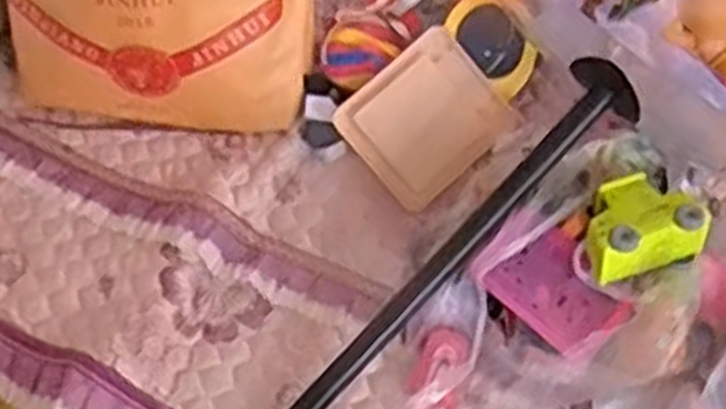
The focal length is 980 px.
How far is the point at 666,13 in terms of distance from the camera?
30.66 inches

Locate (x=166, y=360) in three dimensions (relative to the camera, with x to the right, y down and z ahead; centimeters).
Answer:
(-17.1, 13.6, 85.5)

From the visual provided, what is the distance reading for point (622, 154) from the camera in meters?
0.873

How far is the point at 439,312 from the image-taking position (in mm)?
845

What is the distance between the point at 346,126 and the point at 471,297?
21.0 centimetres

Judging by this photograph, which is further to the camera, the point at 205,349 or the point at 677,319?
the point at 205,349

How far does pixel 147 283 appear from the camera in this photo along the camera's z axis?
34.59 inches

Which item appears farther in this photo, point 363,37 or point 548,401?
point 363,37

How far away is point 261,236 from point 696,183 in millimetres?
403

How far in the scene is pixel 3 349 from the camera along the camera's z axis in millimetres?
871

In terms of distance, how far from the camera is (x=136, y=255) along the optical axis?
0.894 m

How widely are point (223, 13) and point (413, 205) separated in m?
0.246

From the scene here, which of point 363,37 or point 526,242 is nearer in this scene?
point 526,242

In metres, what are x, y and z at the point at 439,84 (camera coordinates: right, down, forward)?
(0.074, -0.114, 0.938)

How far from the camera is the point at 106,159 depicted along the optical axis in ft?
3.141

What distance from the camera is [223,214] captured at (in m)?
0.903

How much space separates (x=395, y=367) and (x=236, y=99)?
293mm

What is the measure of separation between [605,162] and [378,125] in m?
0.216

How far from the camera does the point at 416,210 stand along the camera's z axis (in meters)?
0.932

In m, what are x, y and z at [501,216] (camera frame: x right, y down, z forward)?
(0.119, 0.010, 0.838)

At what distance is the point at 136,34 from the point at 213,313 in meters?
0.255
